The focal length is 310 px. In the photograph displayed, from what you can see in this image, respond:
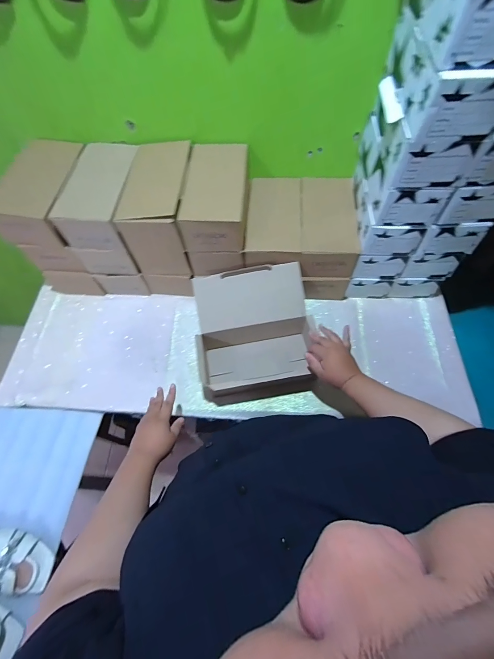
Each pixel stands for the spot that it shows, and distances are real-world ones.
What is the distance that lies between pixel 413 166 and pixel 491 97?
0.130m

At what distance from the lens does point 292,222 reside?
0.798 metres

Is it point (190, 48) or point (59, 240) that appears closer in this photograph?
point (190, 48)

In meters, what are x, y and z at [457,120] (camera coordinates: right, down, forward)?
(0.316, -0.314, 0.461)

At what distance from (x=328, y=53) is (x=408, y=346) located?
713mm

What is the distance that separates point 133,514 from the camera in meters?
0.491

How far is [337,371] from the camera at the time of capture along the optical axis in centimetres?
65.3

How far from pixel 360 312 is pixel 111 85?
0.833m

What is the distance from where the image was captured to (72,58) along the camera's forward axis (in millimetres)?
662

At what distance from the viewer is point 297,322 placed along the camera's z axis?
80.6 centimetres

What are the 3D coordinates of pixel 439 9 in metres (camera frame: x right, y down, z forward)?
(0.261, -0.434, 0.416)

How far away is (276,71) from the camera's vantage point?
67.2cm

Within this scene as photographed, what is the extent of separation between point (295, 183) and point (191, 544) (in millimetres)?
860

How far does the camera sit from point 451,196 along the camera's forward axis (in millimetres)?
596

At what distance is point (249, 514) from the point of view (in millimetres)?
274

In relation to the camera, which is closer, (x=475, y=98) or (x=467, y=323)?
(x=475, y=98)

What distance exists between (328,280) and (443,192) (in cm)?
31.5

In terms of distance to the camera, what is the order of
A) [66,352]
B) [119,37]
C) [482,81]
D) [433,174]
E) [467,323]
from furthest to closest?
[467,323], [66,352], [119,37], [433,174], [482,81]

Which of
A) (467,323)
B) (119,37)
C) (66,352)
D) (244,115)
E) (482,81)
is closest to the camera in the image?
(482,81)

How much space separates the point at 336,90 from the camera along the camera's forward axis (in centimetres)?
69.7

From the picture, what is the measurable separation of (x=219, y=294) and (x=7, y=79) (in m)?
0.696

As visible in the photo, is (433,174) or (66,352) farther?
(66,352)

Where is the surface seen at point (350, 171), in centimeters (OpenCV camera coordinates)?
(28.0, -42.9, 83.1)
